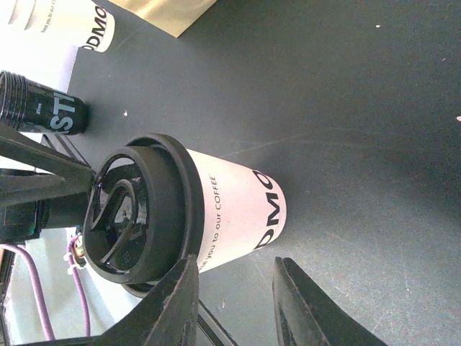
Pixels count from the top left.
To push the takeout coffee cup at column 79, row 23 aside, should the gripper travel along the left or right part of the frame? left
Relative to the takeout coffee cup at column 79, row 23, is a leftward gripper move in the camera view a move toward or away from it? toward
